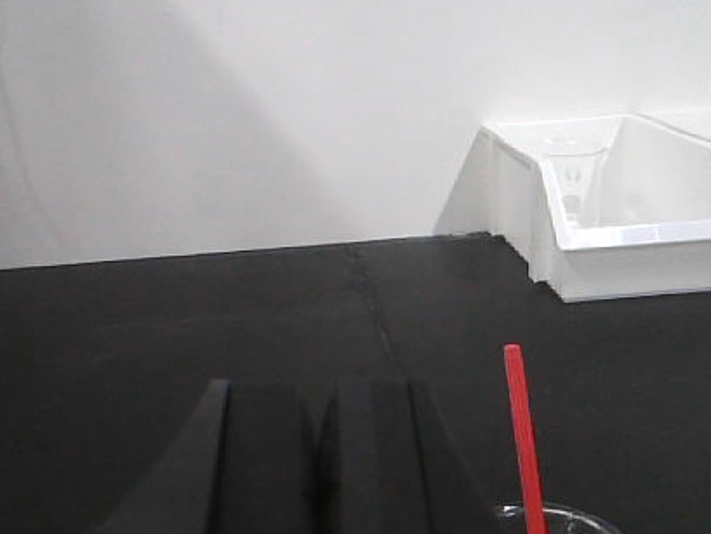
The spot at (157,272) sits 81.0 centimeters from the camera.
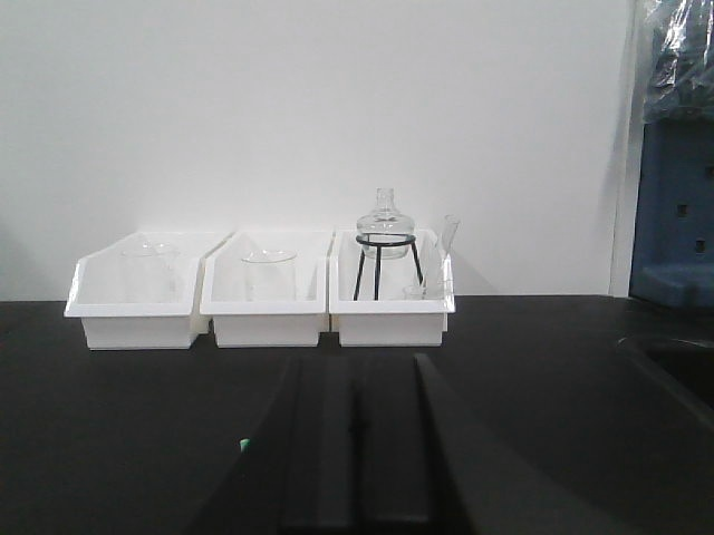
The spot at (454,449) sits 7.9 centimeters from the camera.
